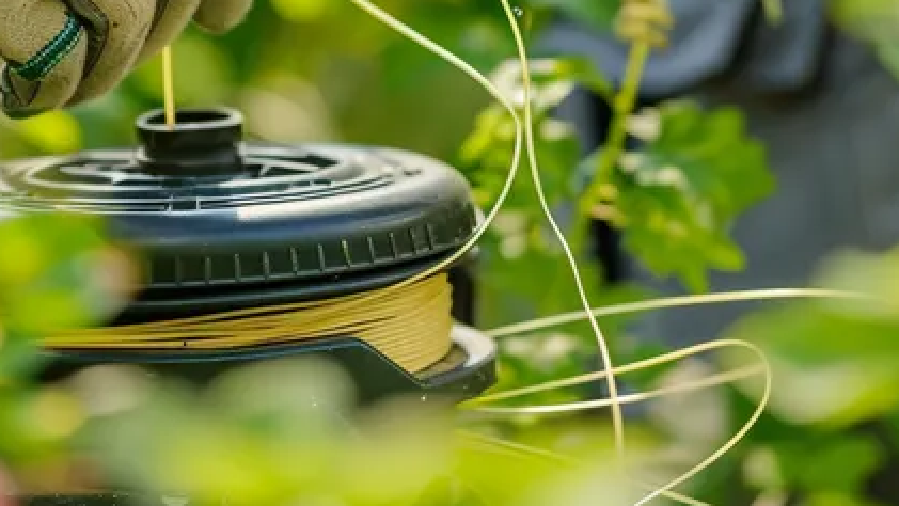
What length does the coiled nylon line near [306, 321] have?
11.4 centimeters
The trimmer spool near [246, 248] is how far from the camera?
79.1 centimeters
